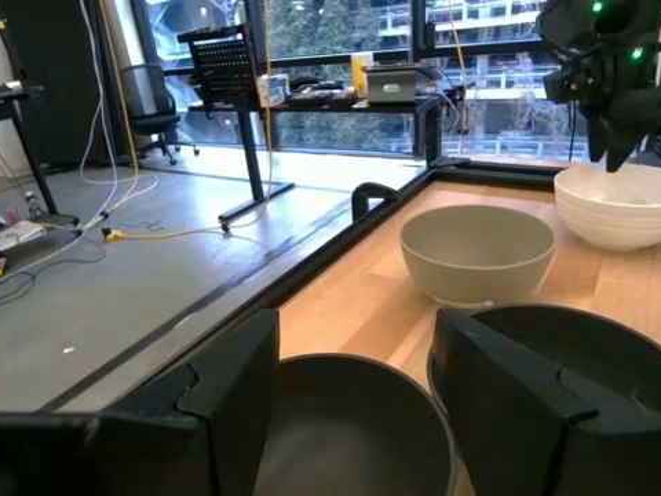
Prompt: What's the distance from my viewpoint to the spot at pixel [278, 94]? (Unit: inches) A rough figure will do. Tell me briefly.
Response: From the lens, the spot at pixel [278, 94] is about 94 in away.

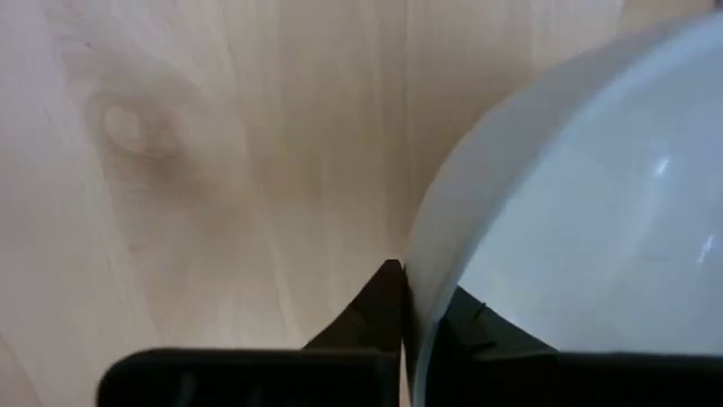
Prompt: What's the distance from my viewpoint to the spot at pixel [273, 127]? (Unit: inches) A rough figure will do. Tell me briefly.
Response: From the lens, the spot at pixel [273, 127] is about 5 in away.

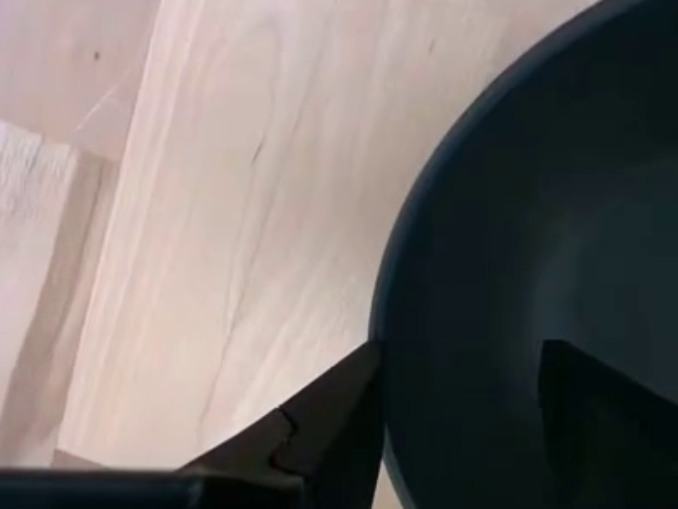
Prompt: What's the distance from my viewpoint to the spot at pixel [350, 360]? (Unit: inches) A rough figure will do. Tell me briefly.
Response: From the lens, the spot at pixel [350, 360] is about 4 in away.

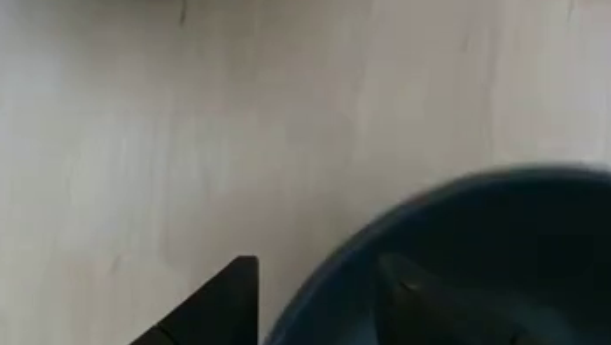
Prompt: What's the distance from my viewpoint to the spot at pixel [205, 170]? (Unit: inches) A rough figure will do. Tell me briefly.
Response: From the lens, the spot at pixel [205, 170] is about 8 in away.

